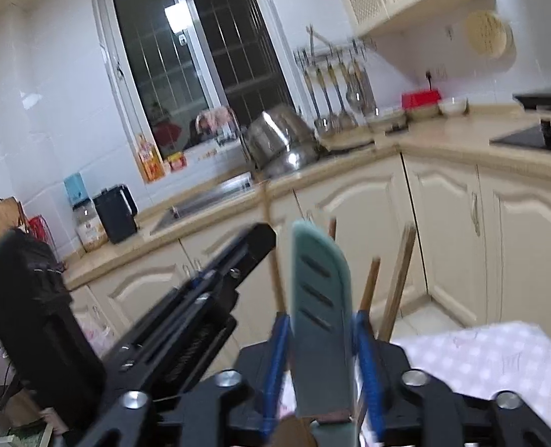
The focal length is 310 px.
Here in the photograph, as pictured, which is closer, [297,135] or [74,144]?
[297,135]

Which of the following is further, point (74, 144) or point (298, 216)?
point (74, 144)

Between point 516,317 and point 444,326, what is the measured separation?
0.471 metres

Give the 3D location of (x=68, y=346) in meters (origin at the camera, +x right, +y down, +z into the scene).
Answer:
(-0.082, 0.045, 0.095)

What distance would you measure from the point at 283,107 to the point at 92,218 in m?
1.055

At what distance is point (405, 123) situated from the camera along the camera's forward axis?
1.430 meters

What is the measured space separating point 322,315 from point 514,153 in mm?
731

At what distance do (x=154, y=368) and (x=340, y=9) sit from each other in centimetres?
185.3

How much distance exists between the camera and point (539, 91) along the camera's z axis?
1.783 feet

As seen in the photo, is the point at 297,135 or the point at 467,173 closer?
the point at 467,173

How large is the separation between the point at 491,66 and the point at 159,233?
1518 millimetres

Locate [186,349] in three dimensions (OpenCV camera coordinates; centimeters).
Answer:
(-3.5, 4.6, 10.7)

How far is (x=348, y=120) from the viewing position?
1.581 meters

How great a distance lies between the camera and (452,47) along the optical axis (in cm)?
117.2

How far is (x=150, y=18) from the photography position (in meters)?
1.373

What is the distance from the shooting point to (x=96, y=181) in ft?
4.729

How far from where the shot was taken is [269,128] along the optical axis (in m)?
1.268

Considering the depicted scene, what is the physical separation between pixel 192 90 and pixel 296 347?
66.25 inches

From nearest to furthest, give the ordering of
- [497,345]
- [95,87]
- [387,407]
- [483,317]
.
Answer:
[387,407] < [497,345] < [483,317] < [95,87]

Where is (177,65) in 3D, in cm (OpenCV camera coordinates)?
(-55.5, -85.1, 148.0)

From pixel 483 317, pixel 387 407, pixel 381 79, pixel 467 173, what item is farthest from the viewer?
pixel 381 79

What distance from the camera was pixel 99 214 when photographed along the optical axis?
120.1 centimetres

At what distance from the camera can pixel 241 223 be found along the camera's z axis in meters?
1.067
